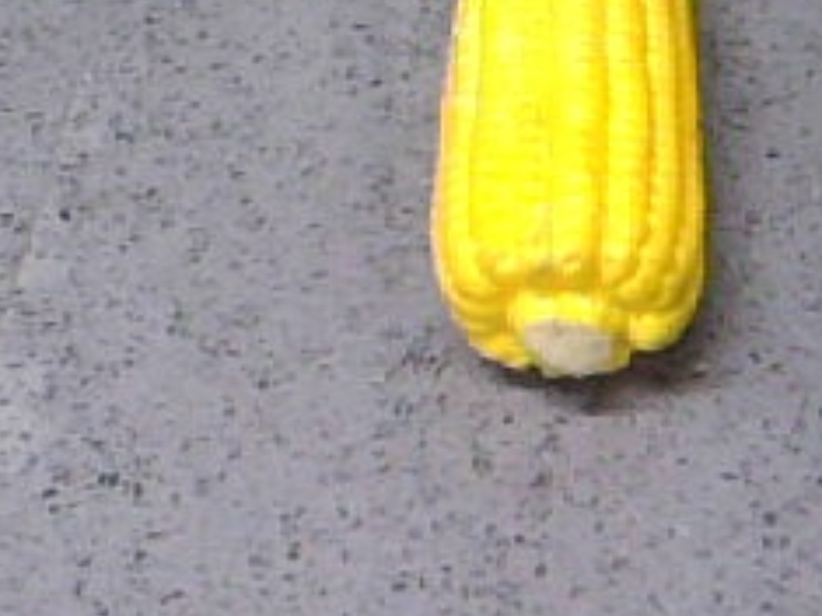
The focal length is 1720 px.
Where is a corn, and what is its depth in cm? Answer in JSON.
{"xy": [571, 197], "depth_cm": 30.6}
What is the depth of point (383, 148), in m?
0.38
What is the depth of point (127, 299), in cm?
34.8
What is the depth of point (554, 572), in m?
0.31
